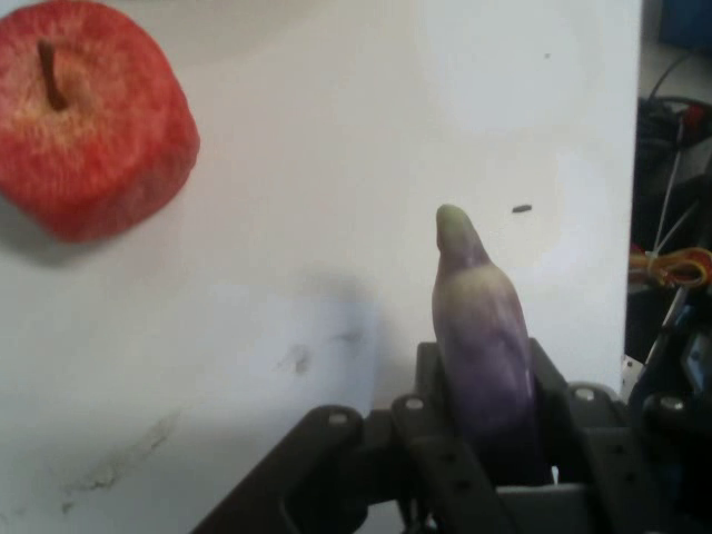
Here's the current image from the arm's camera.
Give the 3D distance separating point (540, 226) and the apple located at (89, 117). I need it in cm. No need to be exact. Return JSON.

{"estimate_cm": 17}

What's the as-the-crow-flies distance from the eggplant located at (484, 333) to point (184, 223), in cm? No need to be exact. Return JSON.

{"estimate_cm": 14}

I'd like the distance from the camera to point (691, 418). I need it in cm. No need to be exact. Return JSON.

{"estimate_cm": 14}

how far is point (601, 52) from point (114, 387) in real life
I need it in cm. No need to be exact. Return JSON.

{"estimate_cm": 23}

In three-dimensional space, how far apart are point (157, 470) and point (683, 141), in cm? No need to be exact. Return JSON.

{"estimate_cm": 58}

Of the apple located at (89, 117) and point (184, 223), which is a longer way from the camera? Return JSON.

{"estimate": "point (184, 223)"}

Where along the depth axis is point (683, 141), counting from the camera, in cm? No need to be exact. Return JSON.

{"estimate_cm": 64}

